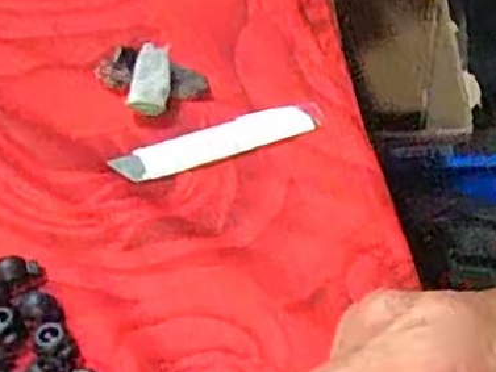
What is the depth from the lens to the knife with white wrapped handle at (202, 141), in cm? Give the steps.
Edge pixels: (118, 175), (313, 113)
Real size across the view ≈ 10.4 cm
Size in the image = √((313 - 118)² + (175 - 113)²) = 205 px
Focal length ≈ 830 px
Depth = focal length · real size / size in the image = 830 · 10.4 / 205 = 42.1 cm
